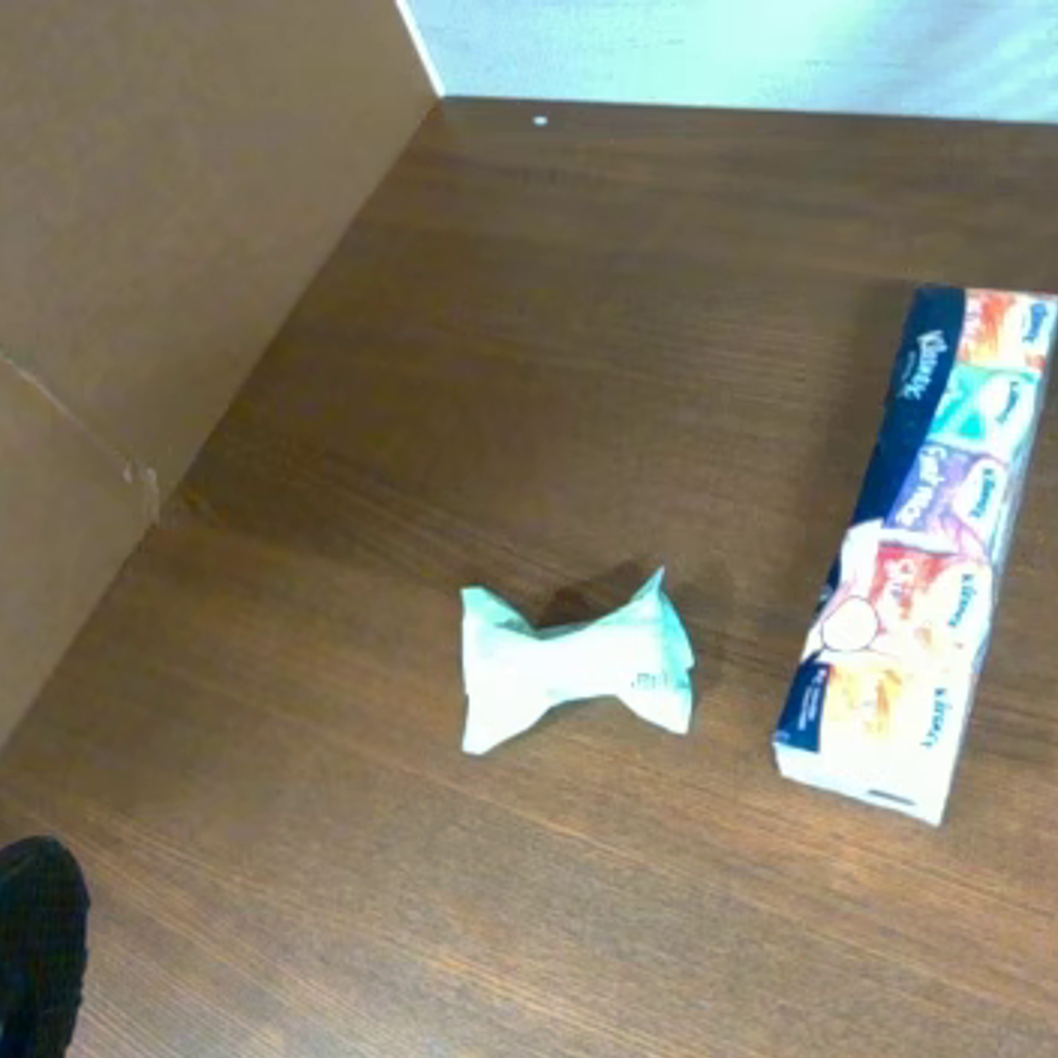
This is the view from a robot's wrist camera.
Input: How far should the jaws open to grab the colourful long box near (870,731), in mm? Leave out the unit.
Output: 70
